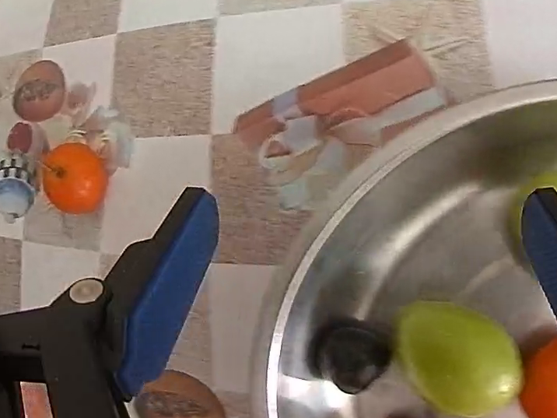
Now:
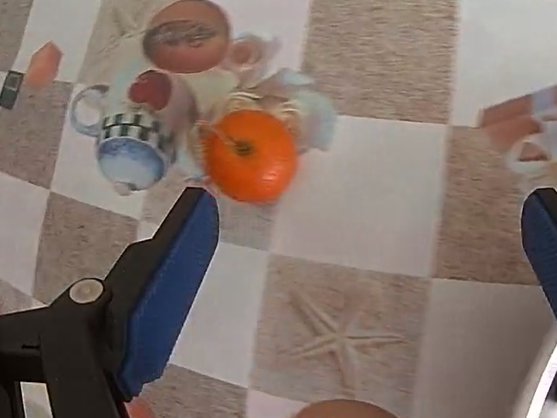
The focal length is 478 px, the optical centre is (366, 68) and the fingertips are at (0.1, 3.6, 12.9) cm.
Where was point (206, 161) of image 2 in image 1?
[43, 186]
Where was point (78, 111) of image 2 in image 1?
out of view
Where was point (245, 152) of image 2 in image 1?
[61, 175]
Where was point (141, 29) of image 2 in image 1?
[11, 90]
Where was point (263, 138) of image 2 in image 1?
[74, 162]
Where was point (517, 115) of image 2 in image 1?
[264, 118]
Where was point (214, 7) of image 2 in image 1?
[54, 65]
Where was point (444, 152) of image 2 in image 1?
[209, 157]
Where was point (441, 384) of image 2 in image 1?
[230, 354]
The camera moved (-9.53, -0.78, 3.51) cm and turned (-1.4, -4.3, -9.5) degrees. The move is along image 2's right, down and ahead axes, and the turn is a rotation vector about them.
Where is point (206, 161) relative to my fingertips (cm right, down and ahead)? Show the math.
Same point in image 1: (43, 186)
Lens distortion: too large to triangulate
Estimated depth ≈ 17.6 cm
Right of the camera ≈ -6.2 cm
Down from the camera ≈ 3.6 cm
Offset = (right, down, depth) - fingertips = (-6.2, 3.6, 17.6) - (0.1, 3.6, 12.9) = (-6.3, 0.0, 4.7) cm
Between the fingers? no
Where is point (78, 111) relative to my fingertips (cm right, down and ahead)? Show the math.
Same point in image 1: out of view, so can't triangulate
Estimated depth ≈ 22.3 cm
Right of the camera ≈ -15.5 cm
Down from the camera ≈ 2.3 cm
Offset = (right, down, depth) - fingertips = (-15.5, 2.3, 22.3) - (0.1, 3.6, 12.9) = (-15.6, -1.3, 9.4) cm
Between the fingers? no
